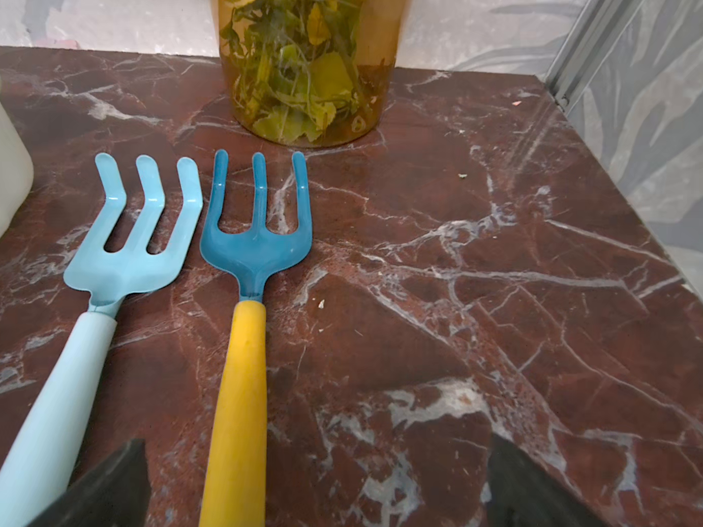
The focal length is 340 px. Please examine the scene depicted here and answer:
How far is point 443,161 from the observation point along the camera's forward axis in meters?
0.30

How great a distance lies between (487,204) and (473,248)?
48 mm

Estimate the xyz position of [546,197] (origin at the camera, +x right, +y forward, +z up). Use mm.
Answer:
(153, 291, 49)

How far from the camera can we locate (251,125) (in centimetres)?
28.1

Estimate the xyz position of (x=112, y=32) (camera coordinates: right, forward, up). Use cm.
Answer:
(-26.4, 34.7, 23.9)

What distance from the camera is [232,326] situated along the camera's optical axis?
17.4 centimetres

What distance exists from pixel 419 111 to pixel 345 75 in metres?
0.11

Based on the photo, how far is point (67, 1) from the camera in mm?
323

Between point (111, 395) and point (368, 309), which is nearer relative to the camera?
point (111, 395)

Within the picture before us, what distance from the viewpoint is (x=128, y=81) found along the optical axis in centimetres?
30.4

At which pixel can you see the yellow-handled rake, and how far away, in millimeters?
[239,382], 153 millimeters

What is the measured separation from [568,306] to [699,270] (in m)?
0.17

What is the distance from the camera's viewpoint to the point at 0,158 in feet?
0.58

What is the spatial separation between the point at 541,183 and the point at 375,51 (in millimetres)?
169

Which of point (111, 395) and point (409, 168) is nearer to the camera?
point (111, 395)

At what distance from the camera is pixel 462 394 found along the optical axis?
7.49 inches

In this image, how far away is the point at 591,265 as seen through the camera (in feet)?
0.84

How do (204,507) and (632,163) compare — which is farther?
(632,163)
